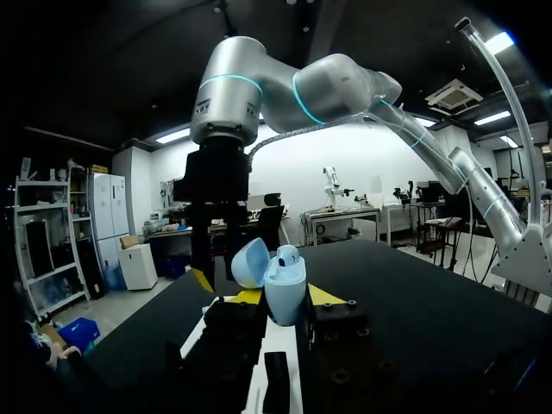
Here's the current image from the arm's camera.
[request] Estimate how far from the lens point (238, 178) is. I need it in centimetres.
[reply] 21.4
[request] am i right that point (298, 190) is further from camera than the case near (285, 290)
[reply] Yes.
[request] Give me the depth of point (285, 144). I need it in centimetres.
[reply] 305.8
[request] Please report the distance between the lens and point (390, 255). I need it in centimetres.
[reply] 47.8
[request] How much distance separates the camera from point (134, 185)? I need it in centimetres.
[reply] 252.8
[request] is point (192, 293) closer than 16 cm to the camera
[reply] No.
